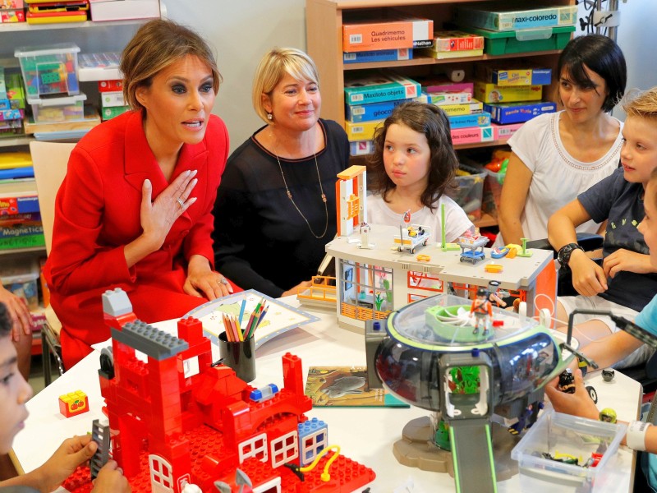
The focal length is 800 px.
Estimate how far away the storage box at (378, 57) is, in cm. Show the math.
Endpoints: (343, 58), (413, 53)
Physical size ≈ 26.9 cm
Size in the image = sqrt((413 - 343)^2 + (58 - 53)^2) = 70 px
Depth = focal length * physical size / size in the image = 800 * 26.9 / 70 = 307.4 cm
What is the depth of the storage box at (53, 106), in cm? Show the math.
Endpoints: (29, 104), (86, 99)
Physical size ≈ 20.4 cm
Size in the image = sqrt((86 - 29)^2 + (104 - 99)^2) = 57 px
Depth = focal length * physical size / size in the image = 800 * 20.4 / 57 = 286.3 cm
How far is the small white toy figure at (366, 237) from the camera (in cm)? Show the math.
Endpoints: (365, 222), (365, 248)
Physical size ≈ 5.6 cm
Size in the image = 248 - 222 = 26 px
Depth = focal length * physical size / size in the image = 800 * 5.6 / 26 = 172.3 cm
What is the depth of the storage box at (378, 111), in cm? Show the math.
Endpoints: (345, 108), (411, 100)
Physical size ≈ 25.4 cm
Size in the image = sqrt((411 - 345)^2 + (108 - 100)^2) = 66 px
Depth = focal length * physical size / size in the image = 800 * 25.4 / 66 = 307.9 cm
